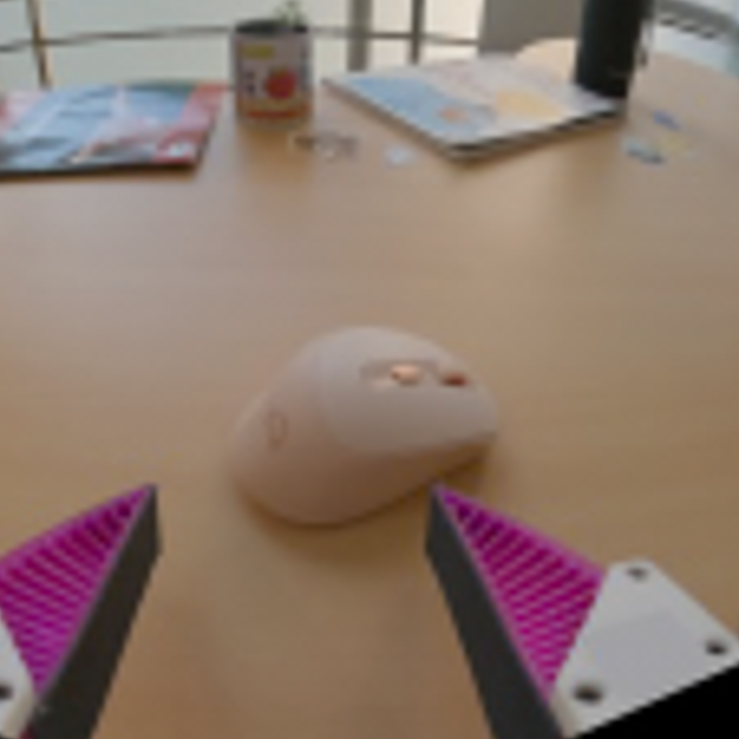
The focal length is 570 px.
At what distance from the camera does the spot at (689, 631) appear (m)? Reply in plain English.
The spot at (689, 631) appears at a camera distance of 0.084m.

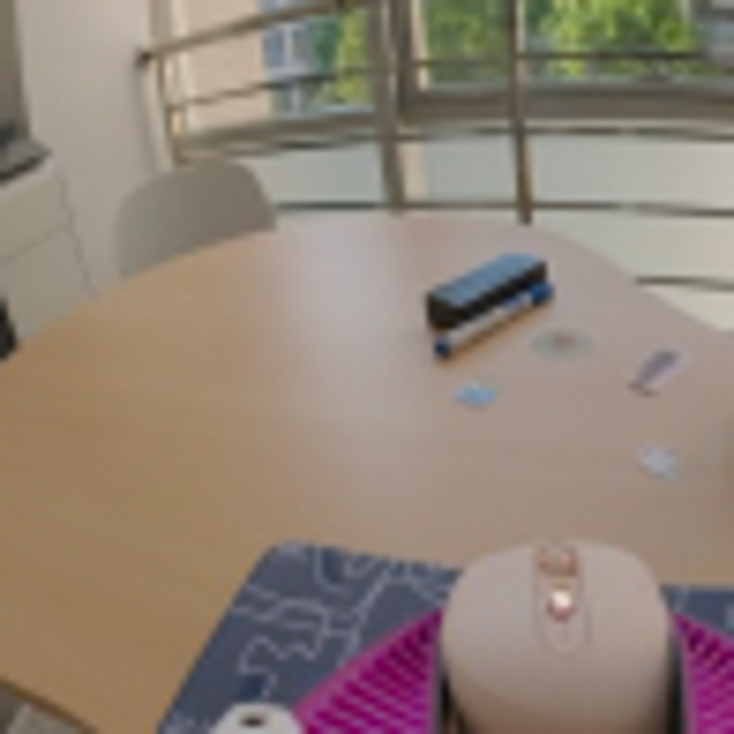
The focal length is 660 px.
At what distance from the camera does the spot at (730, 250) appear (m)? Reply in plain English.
The spot at (730, 250) appears at a camera distance of 1.579m.

